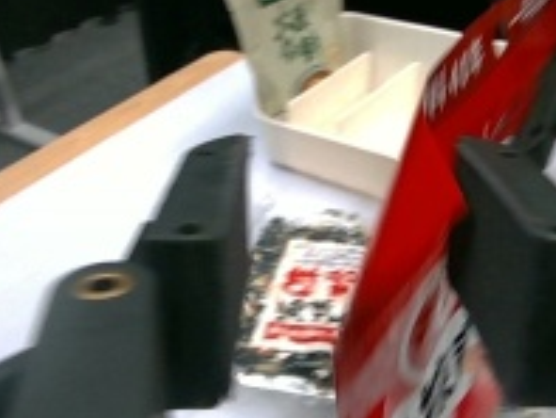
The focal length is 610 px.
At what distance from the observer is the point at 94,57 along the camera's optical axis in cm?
246.8

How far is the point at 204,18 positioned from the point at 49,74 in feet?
3.458

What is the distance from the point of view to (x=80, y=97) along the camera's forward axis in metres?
2.192

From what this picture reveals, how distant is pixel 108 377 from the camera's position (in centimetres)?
6.3

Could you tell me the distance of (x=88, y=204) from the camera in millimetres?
510

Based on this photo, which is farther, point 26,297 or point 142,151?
point 142,151

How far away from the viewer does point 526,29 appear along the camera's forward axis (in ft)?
0.577

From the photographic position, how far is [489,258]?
90 mm

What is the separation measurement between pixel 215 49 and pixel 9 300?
49.59 inches

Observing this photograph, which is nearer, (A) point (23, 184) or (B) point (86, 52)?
(A) point (23, 184)

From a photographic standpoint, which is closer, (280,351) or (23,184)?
(280,351)

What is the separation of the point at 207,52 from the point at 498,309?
5.267 feet

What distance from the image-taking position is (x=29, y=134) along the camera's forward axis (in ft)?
6.451

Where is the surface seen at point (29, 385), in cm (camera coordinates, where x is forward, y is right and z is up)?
(6.2, -2.5, -1.8)

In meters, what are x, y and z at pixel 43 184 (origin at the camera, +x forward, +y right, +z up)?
(0.537, -0.200, 0.020)

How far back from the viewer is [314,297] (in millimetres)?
382

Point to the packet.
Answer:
[421, 343]
